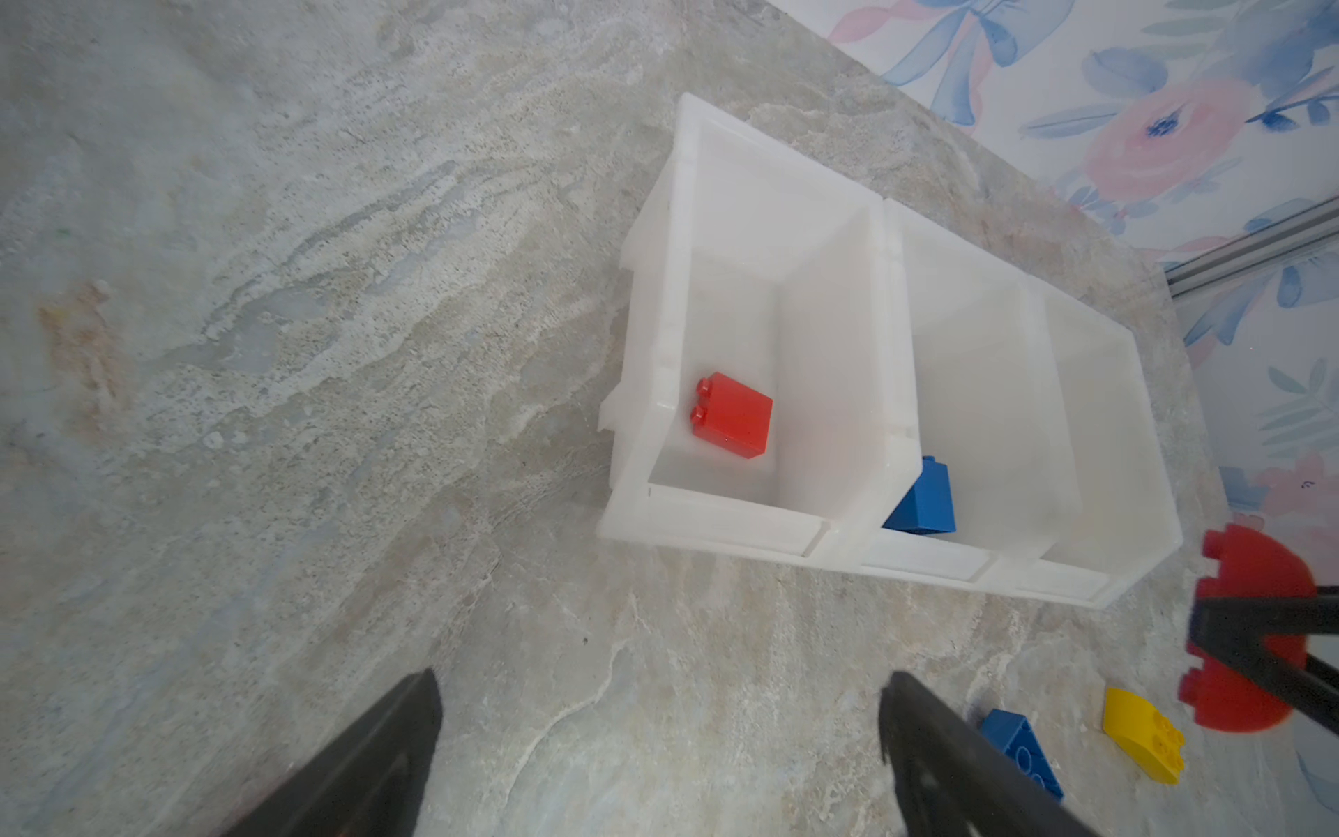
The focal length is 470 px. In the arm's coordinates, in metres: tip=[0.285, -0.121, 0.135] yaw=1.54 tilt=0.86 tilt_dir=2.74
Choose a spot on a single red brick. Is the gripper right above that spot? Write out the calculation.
Single red brick: pixel (730, 416)
Spot straight below the gripper: (539, 645)
Offset right in the picture: about 0.090 m
Offset up in the picture: about 0.104 m
Picture right, in the arm's axes = (cos(yaw), sin(yaw)) = (cos(1.54), sin(1.54)) = (0.031, 1.000)
Picture up, in the arm's axes = (-sin(yaw), cos(yaw)) = (-1.000, 0.031)
Move = offset right * picture right + offset up * picture up = 0.090 * (0.031, 1.000) + 0.104 * (-1.000, 0.031) = (-0.101, 0.093) m
Target = tip + move = (0.285, -0.121) + (-0.101, 0.093) = (0.184, -0.028) m
Distance to move = sqrt((-0.101)^2 + 0.093^2) = 0.137 m
Lined up (within 0.02 m)? 0.137 >= 0.02, so no
